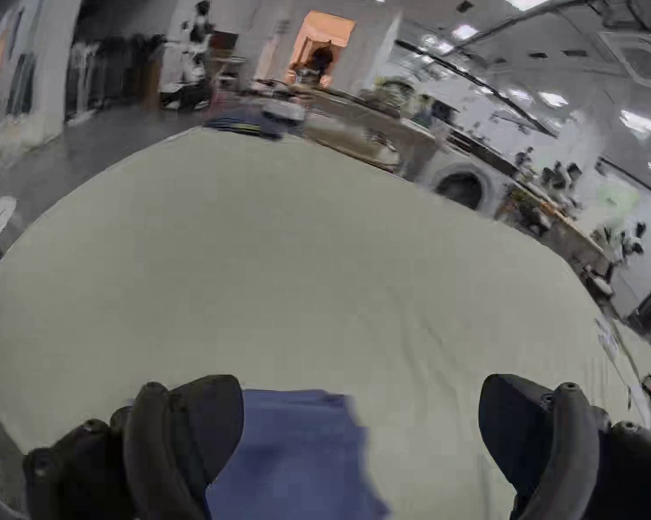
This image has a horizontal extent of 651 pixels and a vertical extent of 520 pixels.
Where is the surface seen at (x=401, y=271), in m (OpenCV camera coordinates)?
(0.151, 0.023, 0.480)

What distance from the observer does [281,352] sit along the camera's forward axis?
301 millimetres

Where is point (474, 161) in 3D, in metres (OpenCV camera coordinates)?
(0.907, -0.622, 1.280)

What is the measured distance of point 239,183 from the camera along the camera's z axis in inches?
21.62

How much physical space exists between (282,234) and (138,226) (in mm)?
272

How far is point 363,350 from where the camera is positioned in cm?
33.1

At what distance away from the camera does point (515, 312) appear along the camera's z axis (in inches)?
19.12

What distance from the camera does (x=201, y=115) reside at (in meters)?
2.801

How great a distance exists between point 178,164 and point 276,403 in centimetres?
58.4

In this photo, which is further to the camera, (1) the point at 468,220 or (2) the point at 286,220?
(1) the point at 468,220

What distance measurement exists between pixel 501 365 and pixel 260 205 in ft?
1.873

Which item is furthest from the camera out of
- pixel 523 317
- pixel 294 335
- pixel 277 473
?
pixel 523 317

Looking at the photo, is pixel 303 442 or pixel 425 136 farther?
pixel 425 136

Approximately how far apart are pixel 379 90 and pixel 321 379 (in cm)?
162.8

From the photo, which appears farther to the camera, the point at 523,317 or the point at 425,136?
the point at 425,136

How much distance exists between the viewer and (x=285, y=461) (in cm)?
20.4

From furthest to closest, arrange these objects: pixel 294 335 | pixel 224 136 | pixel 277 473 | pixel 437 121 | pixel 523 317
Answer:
pixel 437 121, pixel 224 136, pixel 523 317, pixel 294 335, pixel 277 473

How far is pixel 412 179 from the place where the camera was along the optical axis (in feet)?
4.840

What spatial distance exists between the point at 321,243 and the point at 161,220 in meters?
0.307

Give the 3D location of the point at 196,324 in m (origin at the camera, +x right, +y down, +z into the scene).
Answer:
(-0.169, 0.082, 0.293)

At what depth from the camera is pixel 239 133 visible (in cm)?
78.4

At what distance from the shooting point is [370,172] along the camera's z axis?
2.883ft

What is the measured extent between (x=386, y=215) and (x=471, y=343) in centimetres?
39.1
